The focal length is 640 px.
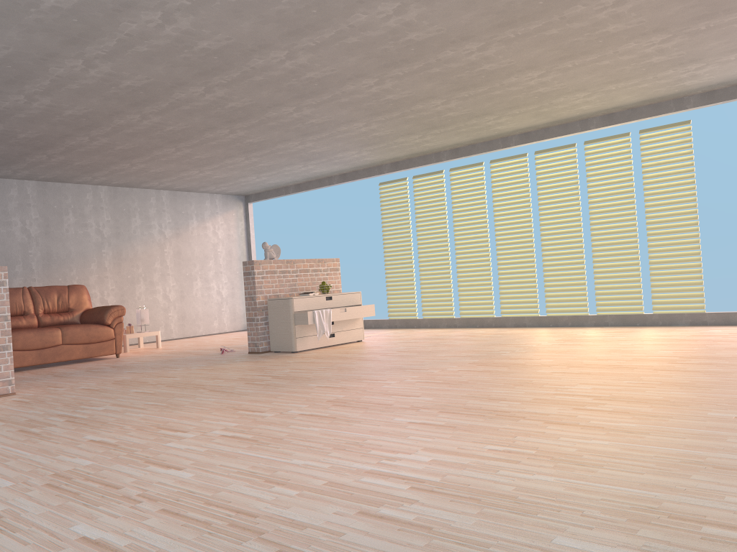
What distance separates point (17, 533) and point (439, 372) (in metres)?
3.23

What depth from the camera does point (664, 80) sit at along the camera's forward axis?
6207 mm

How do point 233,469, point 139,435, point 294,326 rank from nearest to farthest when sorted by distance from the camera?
point 233,469 < point 139,435 < point 294,326

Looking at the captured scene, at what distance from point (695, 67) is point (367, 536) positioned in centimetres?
569

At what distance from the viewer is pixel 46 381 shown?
600 cm

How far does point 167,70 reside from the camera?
196 inches

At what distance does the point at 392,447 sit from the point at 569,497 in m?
0.91

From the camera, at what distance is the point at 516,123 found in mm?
7533

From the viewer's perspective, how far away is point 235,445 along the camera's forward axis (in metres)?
2.96

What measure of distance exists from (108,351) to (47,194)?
280 cm

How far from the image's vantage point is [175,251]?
10.6 m

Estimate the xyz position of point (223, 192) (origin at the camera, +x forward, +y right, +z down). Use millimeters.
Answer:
(11216, -2548, -1461)

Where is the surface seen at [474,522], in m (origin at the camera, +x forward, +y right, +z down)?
(1.84, 0.31, 0.71)

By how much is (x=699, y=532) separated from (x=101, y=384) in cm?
493

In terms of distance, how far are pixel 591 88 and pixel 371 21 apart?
2.93 metres

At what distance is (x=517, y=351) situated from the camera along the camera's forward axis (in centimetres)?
571

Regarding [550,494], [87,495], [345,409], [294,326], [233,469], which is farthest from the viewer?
[294,326]

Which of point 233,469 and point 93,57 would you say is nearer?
point 233,469

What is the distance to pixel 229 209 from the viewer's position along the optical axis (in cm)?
1147

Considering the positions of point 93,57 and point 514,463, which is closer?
point 514,463

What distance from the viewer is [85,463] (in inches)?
111

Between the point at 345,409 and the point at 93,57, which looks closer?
the point at 345,409

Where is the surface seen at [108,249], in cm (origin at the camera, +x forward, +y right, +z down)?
(971, -396, -41)
